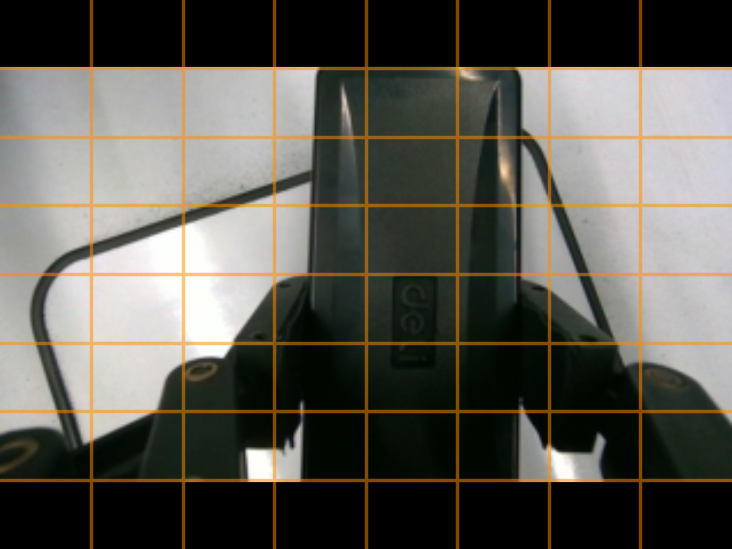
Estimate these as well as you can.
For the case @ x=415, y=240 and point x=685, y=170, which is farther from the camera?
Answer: point x=685, y=170
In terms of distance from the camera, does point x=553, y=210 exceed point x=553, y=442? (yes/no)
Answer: Yes.
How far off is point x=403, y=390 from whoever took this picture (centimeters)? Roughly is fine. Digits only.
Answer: 7
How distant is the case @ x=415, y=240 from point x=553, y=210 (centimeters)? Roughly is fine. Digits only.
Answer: 7
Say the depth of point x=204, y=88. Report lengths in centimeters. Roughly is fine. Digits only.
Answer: 12
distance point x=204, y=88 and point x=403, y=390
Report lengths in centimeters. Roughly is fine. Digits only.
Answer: 11
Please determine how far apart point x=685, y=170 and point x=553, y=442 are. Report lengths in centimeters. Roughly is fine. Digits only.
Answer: 11
